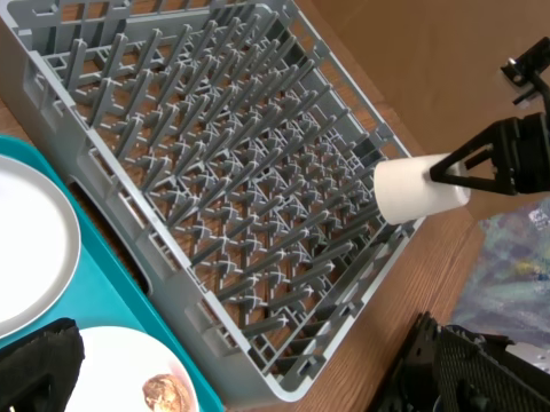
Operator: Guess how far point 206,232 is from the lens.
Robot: approximately 0.462 meters
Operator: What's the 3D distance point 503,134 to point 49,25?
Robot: approximately 0.483 meters
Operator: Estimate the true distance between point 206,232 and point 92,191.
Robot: approximately 0.142 meters
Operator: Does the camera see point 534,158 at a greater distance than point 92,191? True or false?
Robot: false
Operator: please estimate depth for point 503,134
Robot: approximately 0.330 meters
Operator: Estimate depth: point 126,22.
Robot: approximately 0.483 meters
